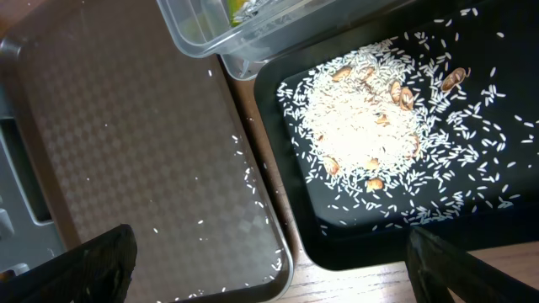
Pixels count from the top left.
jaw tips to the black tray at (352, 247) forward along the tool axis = 0.12 m.
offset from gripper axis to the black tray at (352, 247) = 0.08 m right / 0.12 m down.
